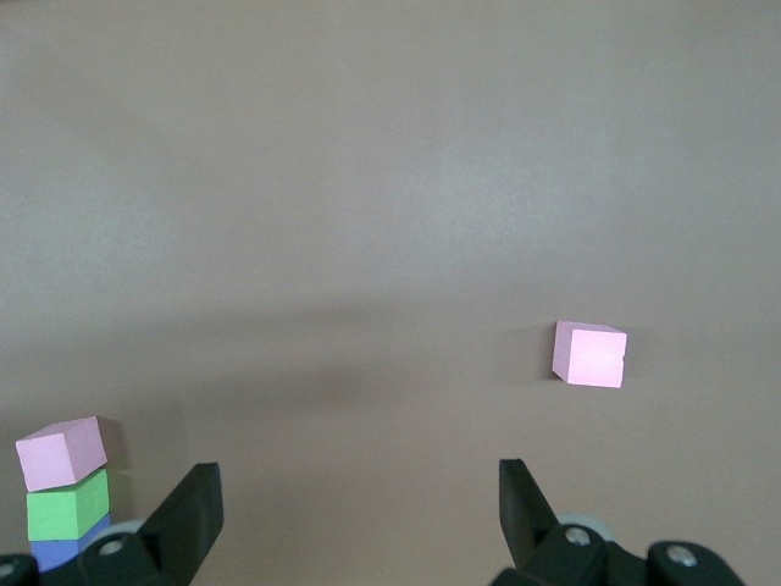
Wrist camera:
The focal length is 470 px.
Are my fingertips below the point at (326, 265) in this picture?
yes
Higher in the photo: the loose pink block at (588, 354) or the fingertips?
the loose pink block at (588, 354)
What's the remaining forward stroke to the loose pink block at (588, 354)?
35.3 cm
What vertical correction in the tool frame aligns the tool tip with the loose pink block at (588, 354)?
4.8 cm down
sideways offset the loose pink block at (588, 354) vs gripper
23.1 cm right
